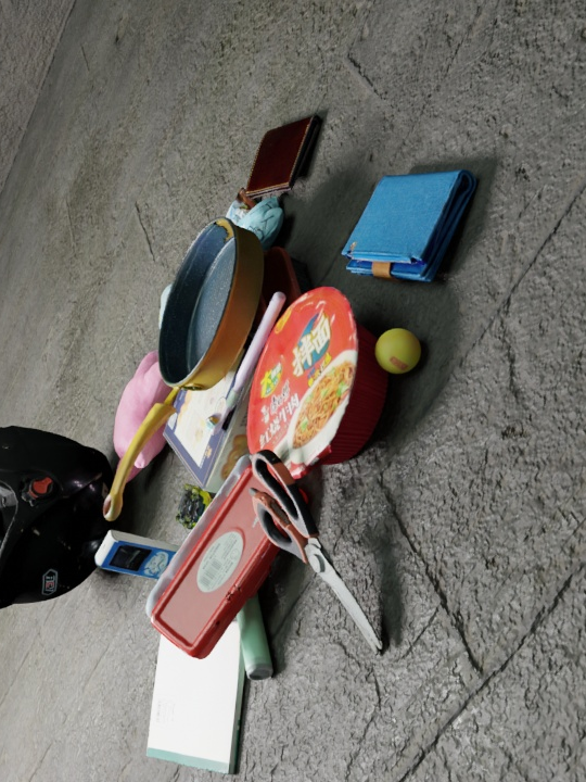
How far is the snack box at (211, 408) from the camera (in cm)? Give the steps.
Opposite edges: (266, 329), (200, 487)
Physical span ≈ 20.3 cm
Span in pixels = sqrt((266 - 200)^2 + (487 - 329)^2) = 171 px
Focal length ≈ 1000 px
Depth = focal length * physical span / span in pixels = 1000 * 20.3 / 171 = 118.7 cm
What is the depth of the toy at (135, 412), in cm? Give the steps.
Opposite edges: (144, 355), (135, 475)
Physical span ≈ 16.6 cm
Span in pixels = sqrt((144 - 135)^2 + (475 - 355)^2) = 120 px
Depth = focal length * physical span / span in pixels = 1000 * 16.6 / 120 = 138.3 cm
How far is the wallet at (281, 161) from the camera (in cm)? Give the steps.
Opposite edges: (317, 115), (243, 194)
Physical span ≈ 13.5 cm
Span in pixels = sqrt((317 - 243)^2 + (194 - 115)^2) = 108 px
Depth = focal length * physical span / span in pixels = 1000 * 13.5 / 108 = 125.0 cm
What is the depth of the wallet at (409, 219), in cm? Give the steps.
Opposite edges: (348, 270), (474, 177)
Physical span ≈ 14.6 cm
Span in pixels = sqrt((474 - 348)^2 + (270 - 177)^2) = 157 px
Depth = focal length * physical span / span in pixels = 1000 * 14.6 / 157 = 93.0 cm
